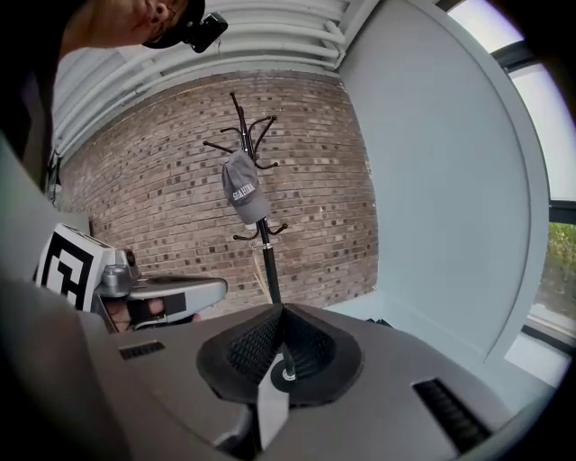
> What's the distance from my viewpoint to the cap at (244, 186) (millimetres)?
I'd estimate 443 mm.
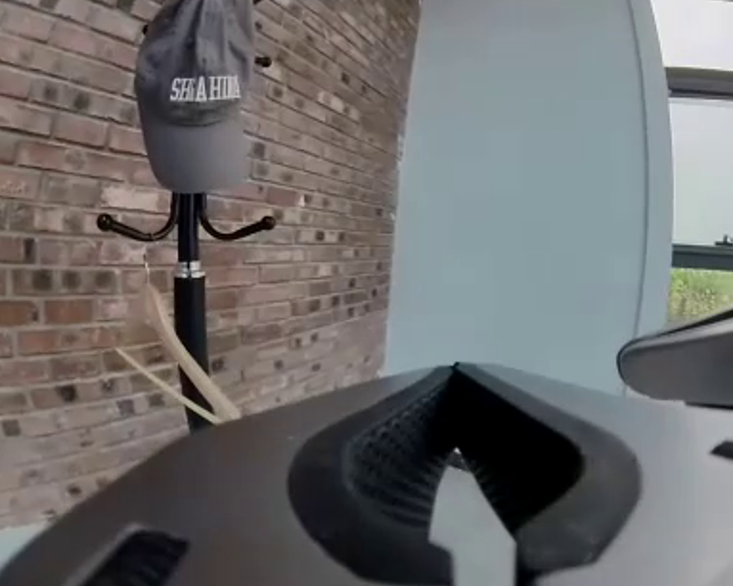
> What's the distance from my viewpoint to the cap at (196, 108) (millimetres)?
I'd estimate 276 mm.
